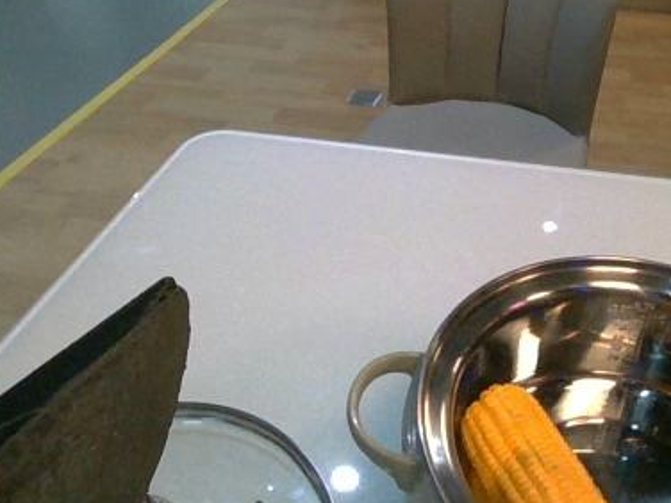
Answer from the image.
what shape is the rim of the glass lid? round, like a circle
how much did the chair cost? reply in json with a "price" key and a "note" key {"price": null, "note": "can't tell the chair's price from a photo"}
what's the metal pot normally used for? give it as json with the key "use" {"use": "cooking food, like boiling or making soup"}
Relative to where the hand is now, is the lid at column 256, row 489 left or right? Left
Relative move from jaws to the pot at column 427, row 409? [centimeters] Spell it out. Zero centimetres left, twenty-two centimetres down, seventeen centimetres forward
